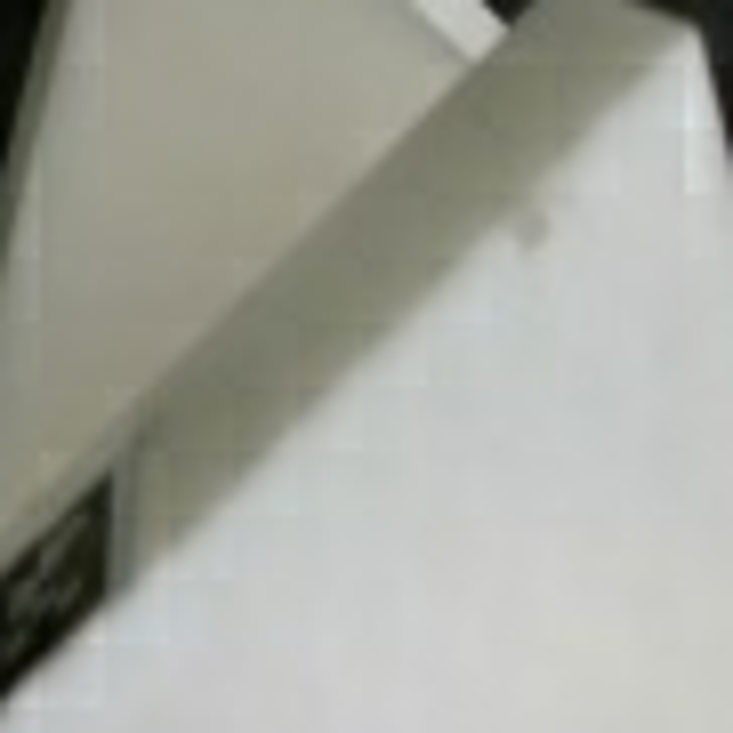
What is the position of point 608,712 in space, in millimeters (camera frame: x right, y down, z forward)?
(18, 15, 98)

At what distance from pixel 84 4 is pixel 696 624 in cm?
6.8

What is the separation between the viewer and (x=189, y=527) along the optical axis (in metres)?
0.094

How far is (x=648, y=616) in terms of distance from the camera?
0.098 meters

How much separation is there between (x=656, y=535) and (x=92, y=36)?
63 mm

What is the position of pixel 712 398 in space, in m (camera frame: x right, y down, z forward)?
(0.026, 0.001, 0.096)

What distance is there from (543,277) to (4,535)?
58mm

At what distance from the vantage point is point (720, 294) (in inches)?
3.75

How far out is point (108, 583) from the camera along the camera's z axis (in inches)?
3.78

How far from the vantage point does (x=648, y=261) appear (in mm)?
94

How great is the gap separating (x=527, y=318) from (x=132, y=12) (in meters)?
0.052

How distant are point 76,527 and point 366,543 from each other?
3.1 centimetres

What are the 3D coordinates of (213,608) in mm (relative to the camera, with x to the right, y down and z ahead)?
(-11, 10, 93)

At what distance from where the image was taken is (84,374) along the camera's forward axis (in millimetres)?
128

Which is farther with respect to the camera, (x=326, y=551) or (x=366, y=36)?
(x=366, y=36)

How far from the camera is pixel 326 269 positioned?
11.3 cm

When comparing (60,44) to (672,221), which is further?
(60,44)

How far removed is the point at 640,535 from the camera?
9.7 centimetres

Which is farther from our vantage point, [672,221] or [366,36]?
[366,36]

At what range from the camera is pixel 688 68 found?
9.4 centimetres
